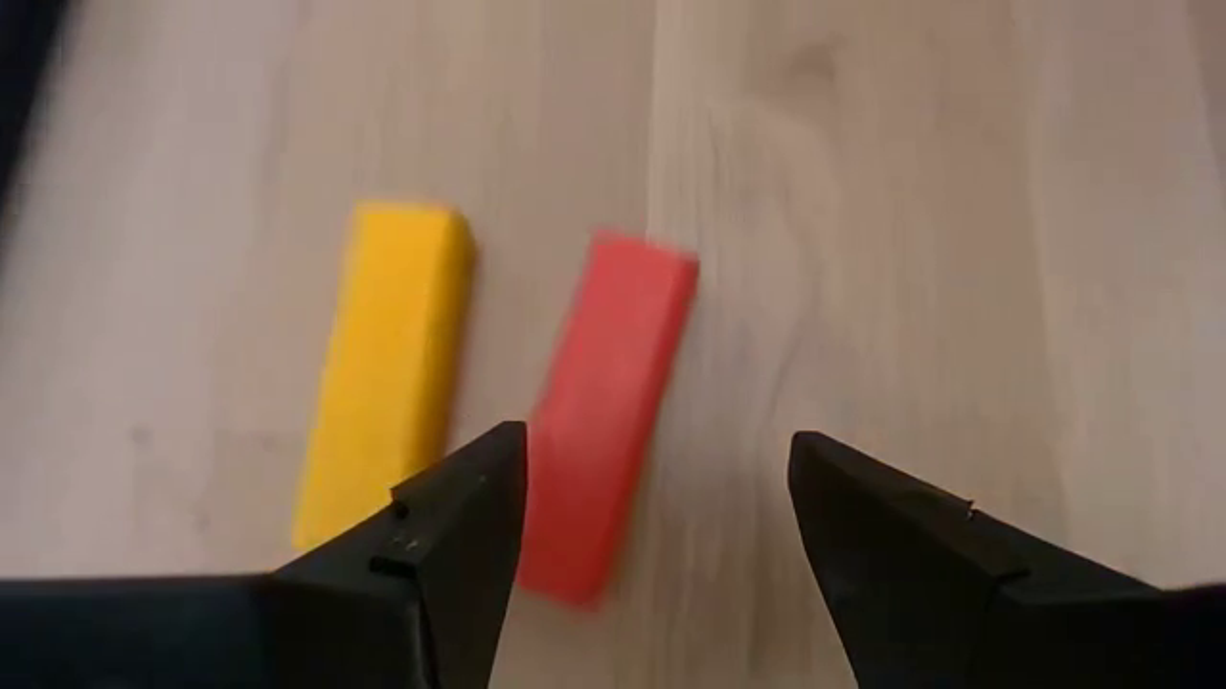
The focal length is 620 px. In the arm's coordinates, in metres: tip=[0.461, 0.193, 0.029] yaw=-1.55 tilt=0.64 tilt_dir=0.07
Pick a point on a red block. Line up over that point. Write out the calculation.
Red block: pixel (604, 414)
Going straight down, the gripper lands at: (669, 474)
Gap right in the image ≈ -0.014 m
Gap up in the image ≈ 0.011 m
Image right, in the arm's axes = (cos(yaw), sin(yaw)) = (cos(-1.55), sin(-1.55)) = (0.021, -1.000)
Image up, in the arm's axes = (-sin(yaw), cos(yaw)) = (1.000, 0.021)
Move = gap right × image right + gap up × image up = -0.014 × (0.021, -1.000) + 0.011 × (1.000, 0.021) = (0.011, 0.014) m
Goal = tip + move = (0.461, 0.193) + (0.011, 0.014) = (0.472, 0.207) m
Length of the move = √(0.011² + 0.014²) = 0.018 m
Already lined up (within 0.02 m)? 0.018 < 0.02, so yes
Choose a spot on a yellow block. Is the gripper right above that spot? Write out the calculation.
Yellow block: pixel (384, 391)
Going straight down, the gripper lands at: (669, 474)
Gap right in the image ≈ -0.059 m
Gap up in the image ≈ 0.015 m
Image right, in the arm's axes = (cos(yaw), sin(yaw)) = (cos(-1.55), sin(-1.55)) = (0.021, -1.000)
Image up, in the arm's axes = (-sin(yaw), cos(yaw)) = (1.000, 0.021)
Move = gap right × image right + gap up × image up = -0.059 × (0.021, -1.000) + 0.015 × (1.000, 0.021) = (0.014, 0.059) m
Goal = tip + move = (0.461, 0.193) + (0.014, 0.059) = (0.475, 0.252) m
Length of the move = √(0.014² + 0.059²) = 0.061 m
Lined up (within 0.02 m)? 0.061 ≥ 0.02, so no
